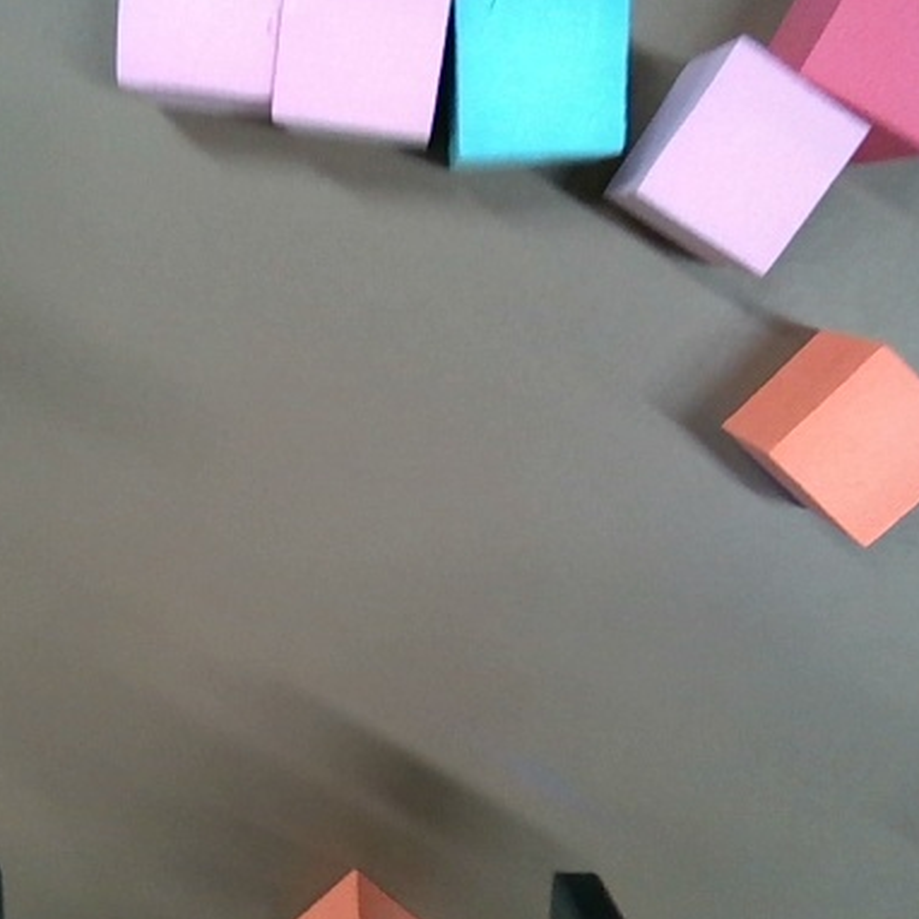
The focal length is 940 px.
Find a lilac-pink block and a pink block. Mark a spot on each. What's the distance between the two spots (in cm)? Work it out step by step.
Lilac-pink block: pixel (364, 39), depth ≈ 33.4 cm
Pink block: pixel (193, 39), depth ≈ 34.0 cm
Offset across the image ≈ 6.3 cm
Depth offset = 34.0 - 33.4 = 0.6 cm
Straight-line distance = √(offset across the image² + depth offset²) = √(6.3² + 0.6²) = 6.3 cm
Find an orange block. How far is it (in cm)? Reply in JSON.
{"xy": [850, 429], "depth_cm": 37.5}
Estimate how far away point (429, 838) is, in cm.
52.1
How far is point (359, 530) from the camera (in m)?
0.463
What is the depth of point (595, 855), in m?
0.518
